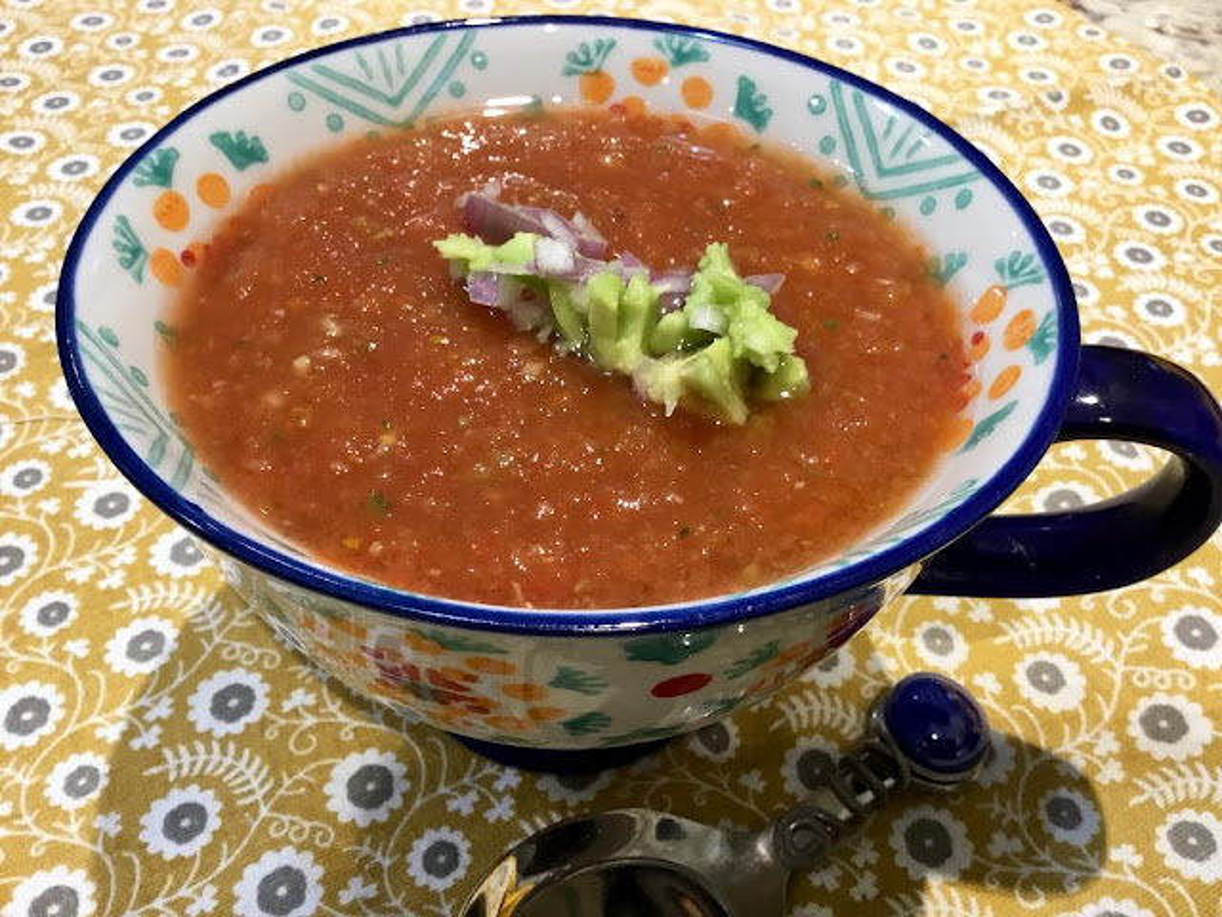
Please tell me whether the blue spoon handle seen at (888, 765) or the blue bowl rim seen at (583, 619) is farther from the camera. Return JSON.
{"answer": "blue spoon handle"}

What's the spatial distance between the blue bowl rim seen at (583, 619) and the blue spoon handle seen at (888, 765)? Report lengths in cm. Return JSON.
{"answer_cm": 8.1}

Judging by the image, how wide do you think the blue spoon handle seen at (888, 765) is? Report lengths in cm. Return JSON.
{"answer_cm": 1.5}

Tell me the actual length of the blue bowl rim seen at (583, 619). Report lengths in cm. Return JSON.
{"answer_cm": 12.0}

